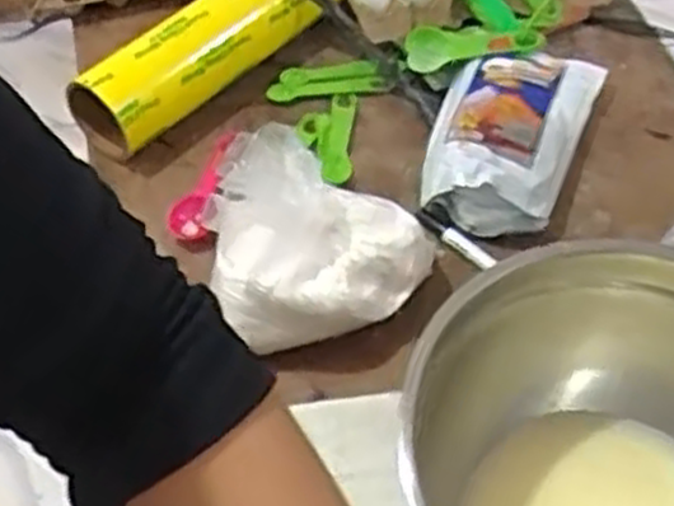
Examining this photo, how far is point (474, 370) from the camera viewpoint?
2.010ft

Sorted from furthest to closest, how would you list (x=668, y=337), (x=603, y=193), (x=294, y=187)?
(x=603, y=193) > (x=294, y=187) > (x=668, y=337)

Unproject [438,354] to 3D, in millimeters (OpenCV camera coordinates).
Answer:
(61, 61, 603)

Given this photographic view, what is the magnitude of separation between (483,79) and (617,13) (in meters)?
0.234

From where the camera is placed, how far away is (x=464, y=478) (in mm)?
621

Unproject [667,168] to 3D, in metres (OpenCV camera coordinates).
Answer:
(0.324, -0.083, 0.963)

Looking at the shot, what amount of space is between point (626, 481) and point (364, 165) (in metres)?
0.412

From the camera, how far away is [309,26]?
0.988 m

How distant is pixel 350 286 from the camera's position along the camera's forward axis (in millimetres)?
763

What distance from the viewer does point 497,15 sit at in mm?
1005

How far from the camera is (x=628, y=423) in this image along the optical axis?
0.623 meters

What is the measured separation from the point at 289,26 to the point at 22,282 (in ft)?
2.255

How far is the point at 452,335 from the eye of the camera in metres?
0.600

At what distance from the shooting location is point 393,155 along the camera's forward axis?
923mm

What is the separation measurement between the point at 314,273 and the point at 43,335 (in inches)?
17.77

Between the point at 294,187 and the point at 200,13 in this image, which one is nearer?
the point at 294,187

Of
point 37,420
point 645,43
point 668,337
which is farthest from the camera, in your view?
point 645,43

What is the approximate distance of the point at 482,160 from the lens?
33.55 inches

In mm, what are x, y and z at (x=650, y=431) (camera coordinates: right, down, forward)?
(194, 110, 619)

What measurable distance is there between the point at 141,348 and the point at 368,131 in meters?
0.656

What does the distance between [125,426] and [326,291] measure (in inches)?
16.85

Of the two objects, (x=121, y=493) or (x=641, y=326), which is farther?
(x=641, y=326)

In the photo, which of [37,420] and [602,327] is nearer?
[37,420]
